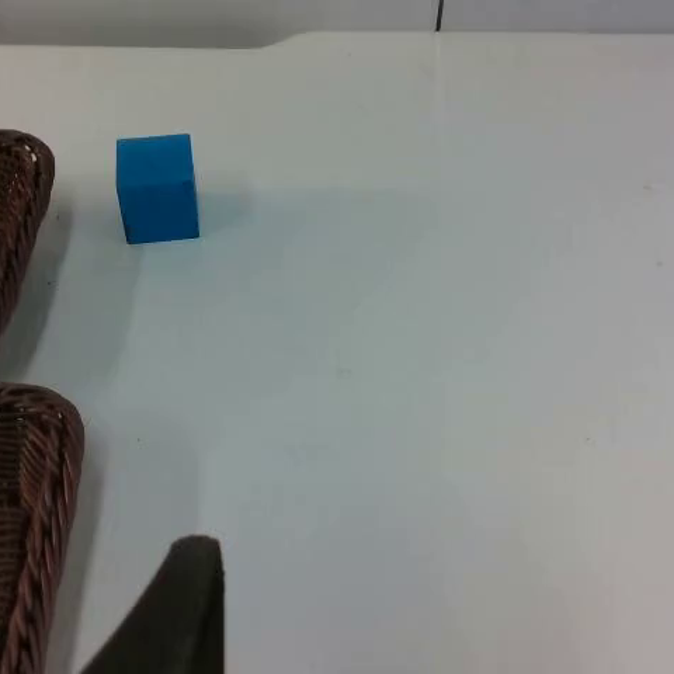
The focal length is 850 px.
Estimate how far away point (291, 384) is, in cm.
49.1
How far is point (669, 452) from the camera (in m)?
0.45
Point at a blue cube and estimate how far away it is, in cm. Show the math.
Position in the image: (157, 187)
Opposite edges: (151, 137), (161, 240)
Span in pixels = √((161 − 151)² + (240 − 137)²) = 103 px
Physical span ≈ 6.7 cm
Distance from the camera = focal length × physical span ÷ span in pixels = 850 × 6.7 ÷ 103 = 55.3 cm
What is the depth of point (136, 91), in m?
0.69
